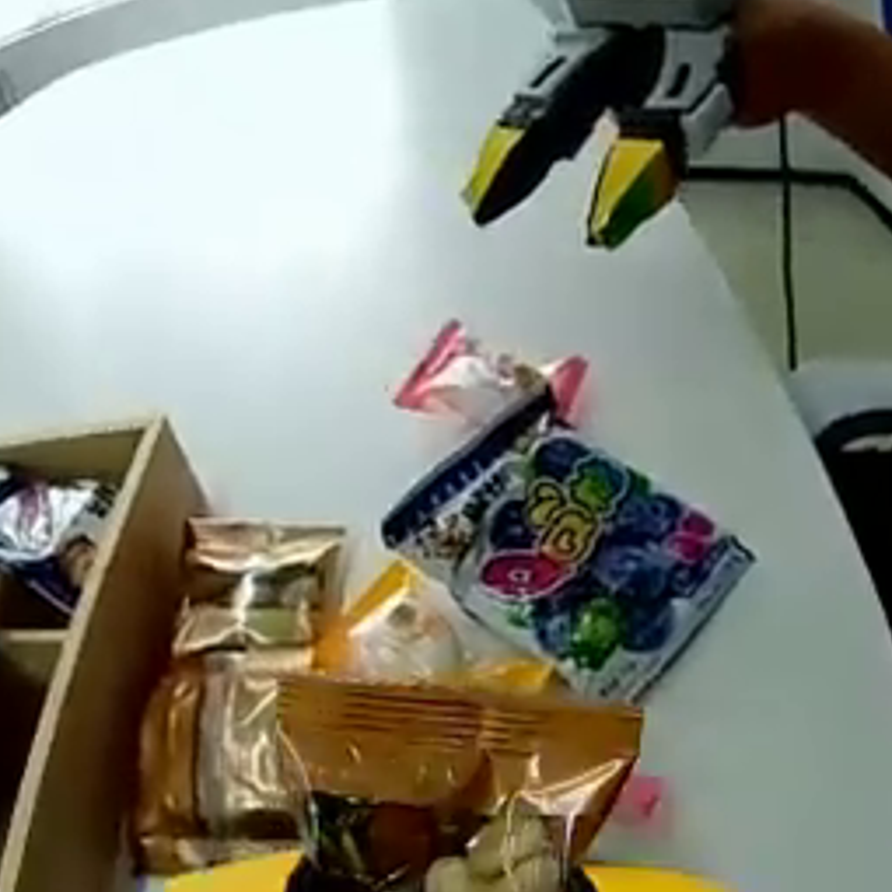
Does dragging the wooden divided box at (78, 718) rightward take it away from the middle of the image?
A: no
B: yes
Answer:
A
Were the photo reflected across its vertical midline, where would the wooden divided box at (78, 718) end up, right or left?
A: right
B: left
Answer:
A
